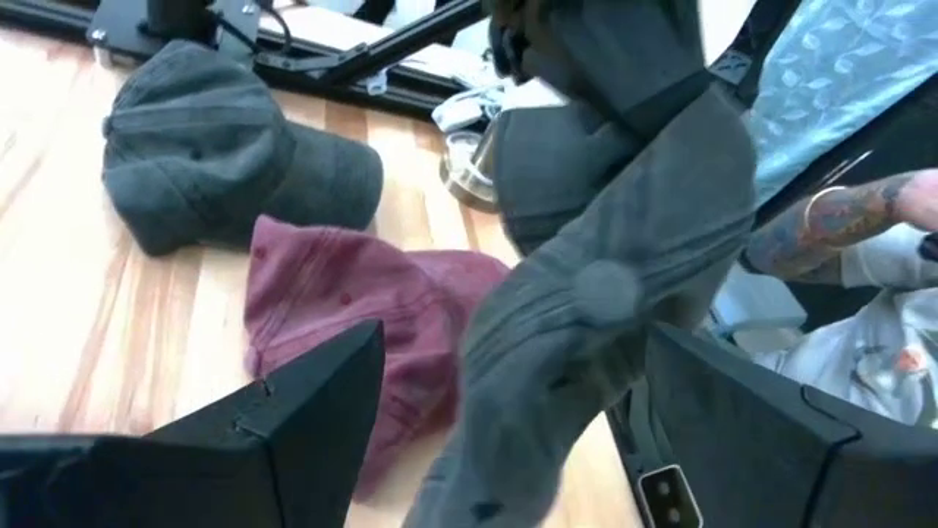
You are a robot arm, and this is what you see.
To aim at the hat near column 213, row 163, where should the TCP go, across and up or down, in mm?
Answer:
201 mm left and 9 mm up
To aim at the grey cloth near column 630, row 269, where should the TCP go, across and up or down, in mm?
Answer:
32 mm right and 12 mm up
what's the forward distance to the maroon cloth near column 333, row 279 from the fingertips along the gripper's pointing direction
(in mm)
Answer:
Approximately 205 mm
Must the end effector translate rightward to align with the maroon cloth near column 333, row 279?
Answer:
Nope
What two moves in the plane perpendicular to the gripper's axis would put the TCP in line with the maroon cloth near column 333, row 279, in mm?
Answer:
106 mm left and 63 mm down
